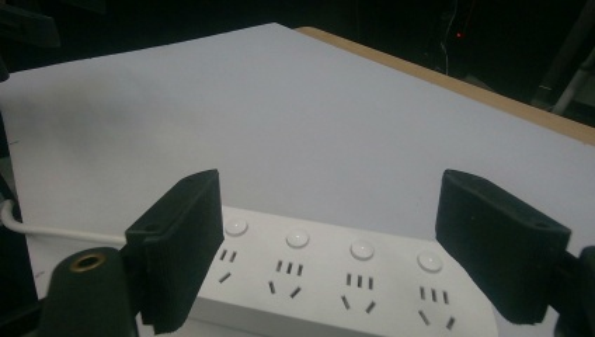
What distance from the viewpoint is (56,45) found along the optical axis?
0.25 metres

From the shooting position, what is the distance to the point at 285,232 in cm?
20.3

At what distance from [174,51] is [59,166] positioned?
13.13 inches

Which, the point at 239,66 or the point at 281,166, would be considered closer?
the point at 281,166

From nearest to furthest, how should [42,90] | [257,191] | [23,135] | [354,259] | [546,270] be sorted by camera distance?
[546,270] → [354,259] → [257,191] → [23,135] → [42,90]

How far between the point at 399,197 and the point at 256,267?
15.4cm

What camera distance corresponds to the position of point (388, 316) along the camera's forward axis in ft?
0.53

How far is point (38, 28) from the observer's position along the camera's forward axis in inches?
9.17

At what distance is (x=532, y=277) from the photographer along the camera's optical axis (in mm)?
67

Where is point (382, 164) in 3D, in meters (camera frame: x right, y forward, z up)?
(0.087, 0.312, 0.003)

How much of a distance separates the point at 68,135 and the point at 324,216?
29.6 centimetres

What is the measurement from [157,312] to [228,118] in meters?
0.33

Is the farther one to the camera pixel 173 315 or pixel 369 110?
pixel 369 110

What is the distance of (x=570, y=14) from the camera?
140.6 centimetres

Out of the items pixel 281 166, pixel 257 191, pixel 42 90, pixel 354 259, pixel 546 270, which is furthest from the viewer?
pixel 42 90

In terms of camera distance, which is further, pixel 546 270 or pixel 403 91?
pixel 403 91

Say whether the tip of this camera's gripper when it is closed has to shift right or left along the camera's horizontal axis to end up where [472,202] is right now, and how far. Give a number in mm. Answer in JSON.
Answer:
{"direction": "right", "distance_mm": 39}

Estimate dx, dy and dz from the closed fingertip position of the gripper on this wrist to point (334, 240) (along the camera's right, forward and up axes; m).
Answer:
(0.016, 0.087, -0.041)

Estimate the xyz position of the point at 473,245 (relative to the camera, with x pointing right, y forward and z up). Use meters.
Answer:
(0.048, 0.082, -0.021)

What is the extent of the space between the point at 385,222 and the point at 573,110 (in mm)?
1639

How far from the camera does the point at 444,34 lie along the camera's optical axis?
2095 millimetres

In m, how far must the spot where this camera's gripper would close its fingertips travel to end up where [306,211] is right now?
0.15

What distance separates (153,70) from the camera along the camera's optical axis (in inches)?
18.82

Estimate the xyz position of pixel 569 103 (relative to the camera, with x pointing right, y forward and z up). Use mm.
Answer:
(1227, 1366, 293)

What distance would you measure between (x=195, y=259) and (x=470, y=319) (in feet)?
0.51

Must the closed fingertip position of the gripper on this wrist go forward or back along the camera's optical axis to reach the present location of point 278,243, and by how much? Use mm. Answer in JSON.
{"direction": "forward", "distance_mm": 84}

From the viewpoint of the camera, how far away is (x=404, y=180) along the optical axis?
0.29 meters
